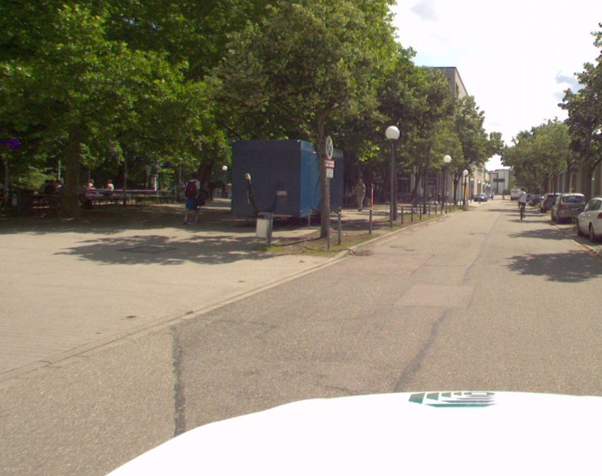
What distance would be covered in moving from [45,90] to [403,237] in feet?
37.2

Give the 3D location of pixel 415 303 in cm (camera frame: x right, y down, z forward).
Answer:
(166, 93, 750)

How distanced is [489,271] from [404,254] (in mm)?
3517

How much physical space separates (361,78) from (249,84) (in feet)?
10.6

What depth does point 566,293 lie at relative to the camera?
7.66 metres

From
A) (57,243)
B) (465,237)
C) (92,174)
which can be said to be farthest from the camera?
(92,174)

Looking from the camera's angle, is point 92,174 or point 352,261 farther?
point 92,174

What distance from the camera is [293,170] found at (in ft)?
60.5

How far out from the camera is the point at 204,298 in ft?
27.5

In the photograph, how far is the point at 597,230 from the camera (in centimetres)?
1454

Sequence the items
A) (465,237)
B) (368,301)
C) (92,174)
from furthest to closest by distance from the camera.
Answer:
(92,174), (465,237), (368,301)

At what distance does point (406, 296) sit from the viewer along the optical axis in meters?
8.14

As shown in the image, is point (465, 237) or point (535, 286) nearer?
point (535, 286)

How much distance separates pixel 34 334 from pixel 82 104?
41.1 feet

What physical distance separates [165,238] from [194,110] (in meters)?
5.72

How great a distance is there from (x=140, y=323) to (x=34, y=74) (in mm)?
12292

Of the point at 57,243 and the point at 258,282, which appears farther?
the point at 57,243

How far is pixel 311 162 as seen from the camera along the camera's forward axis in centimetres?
1920

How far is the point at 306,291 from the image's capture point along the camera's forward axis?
8980mm

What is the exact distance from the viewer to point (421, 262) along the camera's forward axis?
12013 millimetres

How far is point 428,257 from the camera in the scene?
1292cm

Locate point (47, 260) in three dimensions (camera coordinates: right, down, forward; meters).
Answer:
(-4.71, 0.37, 12.19)

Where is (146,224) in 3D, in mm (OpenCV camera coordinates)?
(-4970, -544, 20419)
